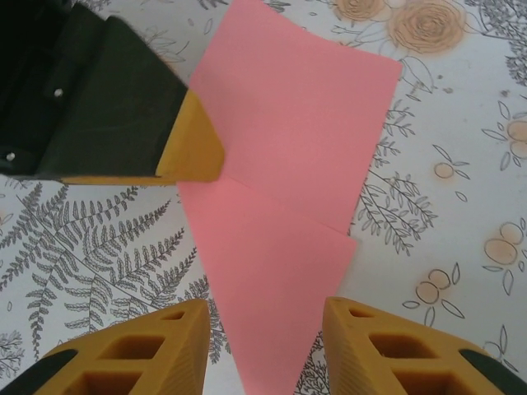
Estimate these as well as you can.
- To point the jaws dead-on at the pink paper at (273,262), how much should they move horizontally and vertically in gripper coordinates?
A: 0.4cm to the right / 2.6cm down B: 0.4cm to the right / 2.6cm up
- A
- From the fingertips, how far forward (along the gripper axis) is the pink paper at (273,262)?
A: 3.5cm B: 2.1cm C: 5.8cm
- C
